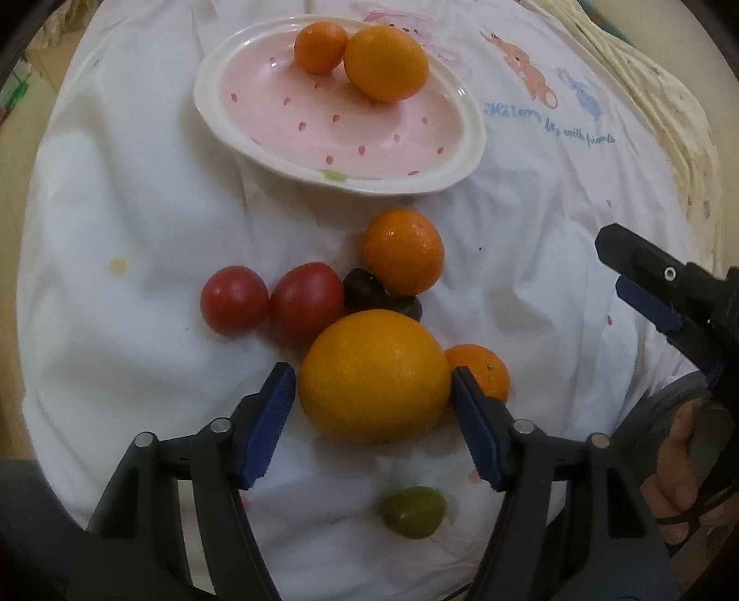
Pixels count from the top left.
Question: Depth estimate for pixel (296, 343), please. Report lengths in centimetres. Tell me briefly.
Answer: Pixel (296, 343) sits 12 centimetres from the camera.

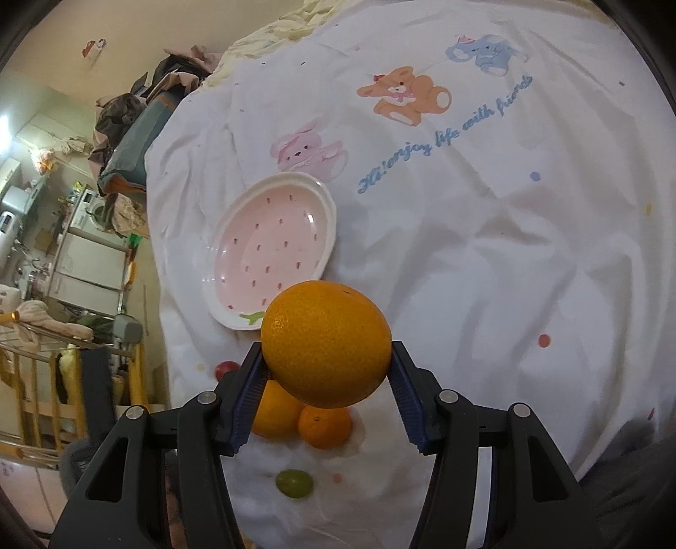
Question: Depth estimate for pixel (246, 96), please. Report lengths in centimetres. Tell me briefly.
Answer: Pixel (246, 96) sits 43 centimetres from the camera.

